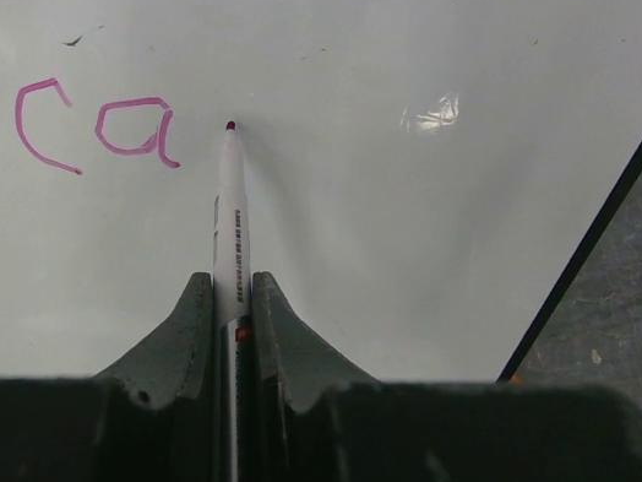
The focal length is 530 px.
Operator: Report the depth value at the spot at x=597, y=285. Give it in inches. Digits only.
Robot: 16
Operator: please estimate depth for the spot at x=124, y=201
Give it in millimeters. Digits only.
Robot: 206
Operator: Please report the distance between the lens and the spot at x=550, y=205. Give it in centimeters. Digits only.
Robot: 21
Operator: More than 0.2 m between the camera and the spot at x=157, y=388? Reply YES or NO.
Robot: NO
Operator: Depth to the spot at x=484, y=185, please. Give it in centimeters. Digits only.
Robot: 21
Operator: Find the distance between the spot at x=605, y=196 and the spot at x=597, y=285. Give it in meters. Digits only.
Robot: 0.23
